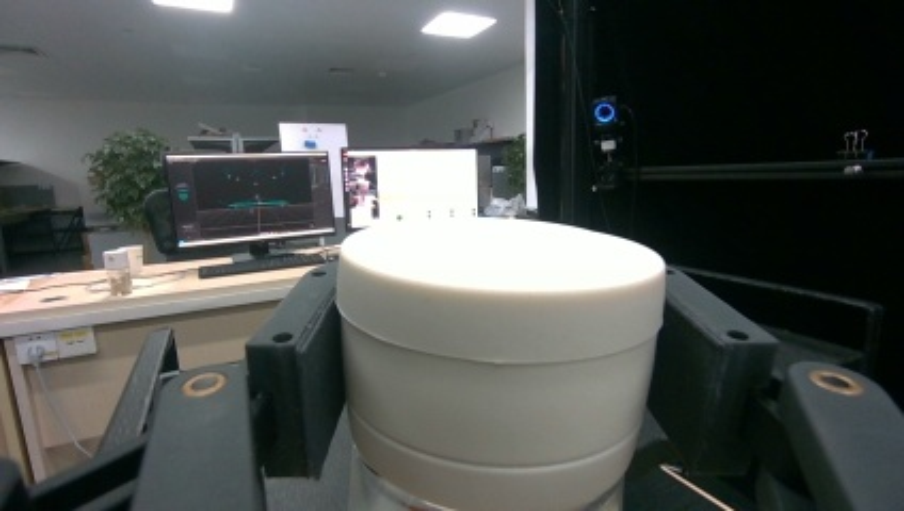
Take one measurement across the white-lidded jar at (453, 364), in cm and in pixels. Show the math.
True size ≈ 5.2 cm
Endpoints: (346, 364), (653, 364)
Size in the image = 653 - 346 = 307 px
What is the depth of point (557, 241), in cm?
8.8
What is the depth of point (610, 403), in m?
0.07
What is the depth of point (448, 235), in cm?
8.9
